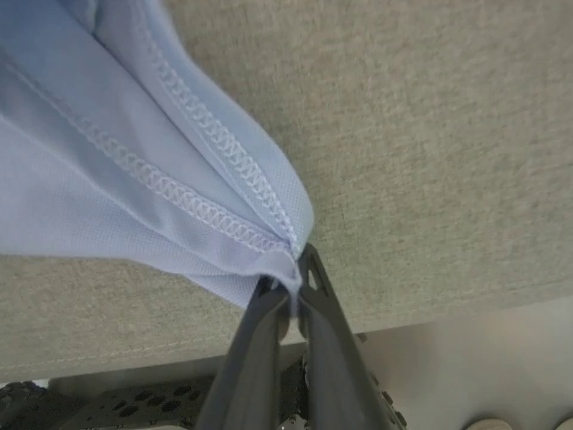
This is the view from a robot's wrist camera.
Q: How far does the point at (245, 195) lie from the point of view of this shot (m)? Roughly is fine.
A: approx. 0.10 m
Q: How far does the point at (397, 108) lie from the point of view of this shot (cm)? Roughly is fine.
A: approx. 10 cm
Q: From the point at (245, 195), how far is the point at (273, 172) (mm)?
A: approx. 12 mm
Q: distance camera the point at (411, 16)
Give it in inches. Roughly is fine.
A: approx. 4 in
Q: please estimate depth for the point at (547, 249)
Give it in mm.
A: approx. 116 mm
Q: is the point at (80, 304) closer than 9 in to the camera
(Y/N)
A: Y
